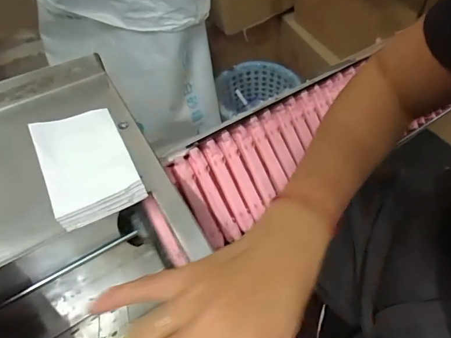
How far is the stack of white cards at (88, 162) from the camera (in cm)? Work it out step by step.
Edges: (71, 116), (105, 218)
Actual size ≈ 9.3 cm
Size in pixels = √((105 - 71)² + (218 - 116)²) = 108 px
Focal length ≈ 360 px
Distance = focal length × actual size / size in pixels = 360 × 9.3 / 108 = 31.0 cm
